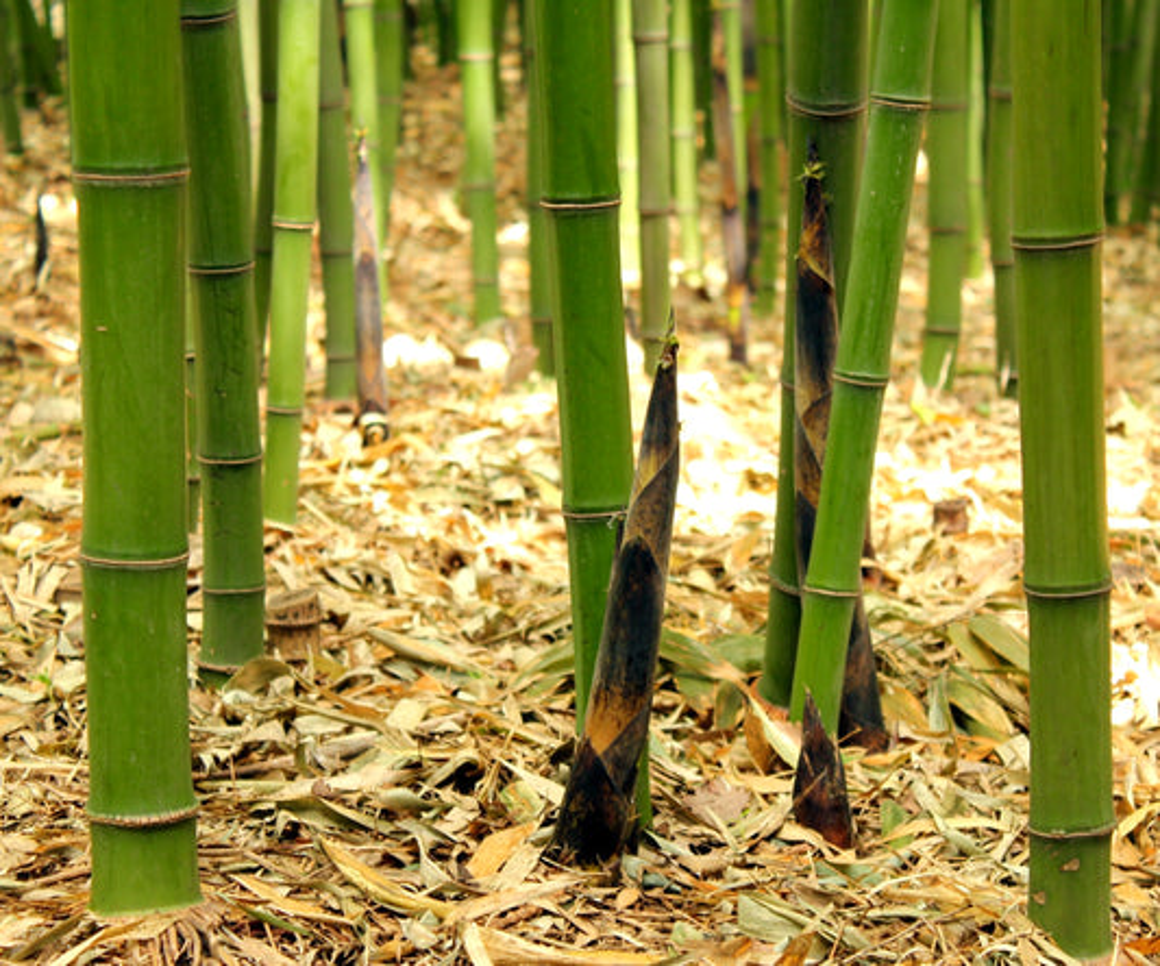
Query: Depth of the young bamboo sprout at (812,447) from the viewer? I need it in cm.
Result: 219.6
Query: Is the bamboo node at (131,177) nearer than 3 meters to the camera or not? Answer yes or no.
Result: Yes.
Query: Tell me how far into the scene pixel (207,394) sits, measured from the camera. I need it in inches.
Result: 91.8
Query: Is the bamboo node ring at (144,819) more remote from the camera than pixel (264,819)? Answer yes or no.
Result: No.
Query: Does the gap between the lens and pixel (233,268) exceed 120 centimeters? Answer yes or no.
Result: Yes.
